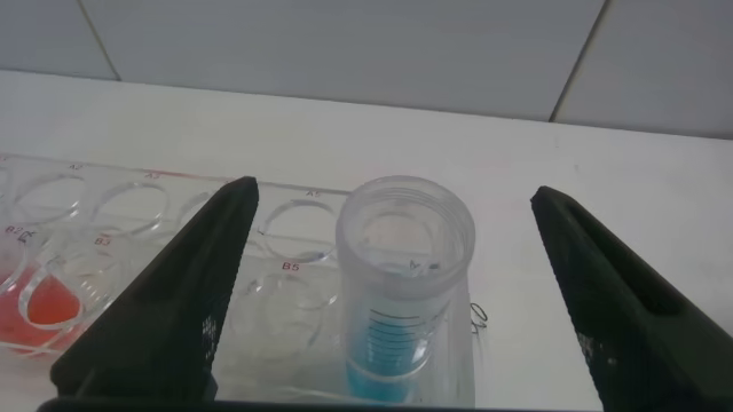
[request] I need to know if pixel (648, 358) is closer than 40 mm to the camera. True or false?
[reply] False
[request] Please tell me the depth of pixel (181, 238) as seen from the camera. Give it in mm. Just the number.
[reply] 89
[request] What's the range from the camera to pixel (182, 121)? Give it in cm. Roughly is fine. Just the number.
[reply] 31
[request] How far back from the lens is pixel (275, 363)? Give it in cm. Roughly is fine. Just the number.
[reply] 17
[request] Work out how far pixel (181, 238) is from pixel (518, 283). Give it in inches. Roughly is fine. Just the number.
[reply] 7
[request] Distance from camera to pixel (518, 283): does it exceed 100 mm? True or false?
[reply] True
